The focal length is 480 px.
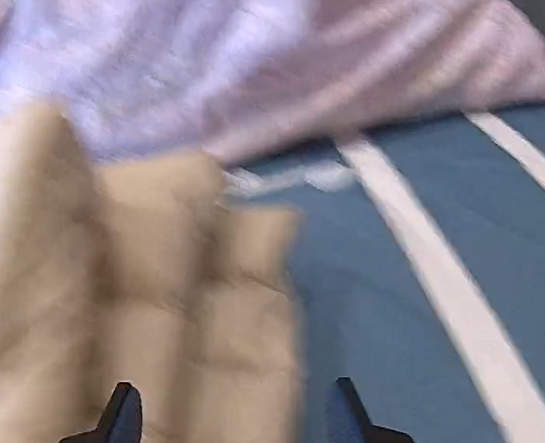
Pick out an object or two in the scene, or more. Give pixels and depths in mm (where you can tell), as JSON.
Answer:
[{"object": "sheet", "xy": [509, 327], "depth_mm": 243}, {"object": "jacket", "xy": [19, 327]}]

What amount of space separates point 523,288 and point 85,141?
0.359 metres

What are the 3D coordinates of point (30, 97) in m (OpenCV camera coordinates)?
(-0.209, -0.114, 0.375)

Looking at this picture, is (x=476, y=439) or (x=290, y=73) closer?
(x=476, y=439)

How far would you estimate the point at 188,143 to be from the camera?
400 millimetres

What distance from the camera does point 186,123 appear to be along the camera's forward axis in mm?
392

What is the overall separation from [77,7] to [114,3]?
0.032 metres

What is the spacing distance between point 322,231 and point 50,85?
10.15 inches

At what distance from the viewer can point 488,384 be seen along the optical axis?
0.218 meters

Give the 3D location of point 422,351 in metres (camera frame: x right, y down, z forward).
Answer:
(0.082, 0.068, 0.243)

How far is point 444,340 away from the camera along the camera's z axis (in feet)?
0.808

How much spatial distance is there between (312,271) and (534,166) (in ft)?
0.710

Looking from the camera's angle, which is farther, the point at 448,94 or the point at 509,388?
the point at 448,94

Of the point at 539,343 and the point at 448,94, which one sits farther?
the point at 448,94

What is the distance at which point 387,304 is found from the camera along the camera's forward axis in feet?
0.890

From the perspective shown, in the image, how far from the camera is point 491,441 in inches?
7.63

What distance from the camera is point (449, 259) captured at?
29.3cm

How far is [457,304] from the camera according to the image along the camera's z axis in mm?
264
